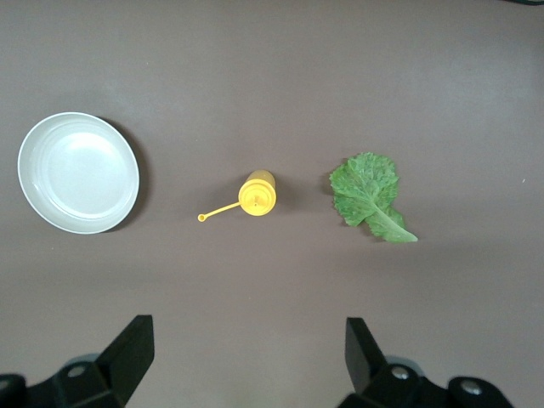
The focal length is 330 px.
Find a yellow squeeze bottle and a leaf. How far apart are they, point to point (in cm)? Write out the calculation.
Yellow squeeze bottle: at (257, 191), depth ≈ 40.7 cm
Leaf: at (365, 182), depth ≈ 53.6 cm
Difference in the image plane ≈ 17.1 cm
Depth difference = 53.6 - 40.7 = 12.9 cm
Total distance = √(difference in the image plane² + depth difference²) = √(17.1² + 12.9²) = 21.4 cm
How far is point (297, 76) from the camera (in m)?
0.52
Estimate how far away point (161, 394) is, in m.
0.64
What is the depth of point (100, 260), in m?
0.59
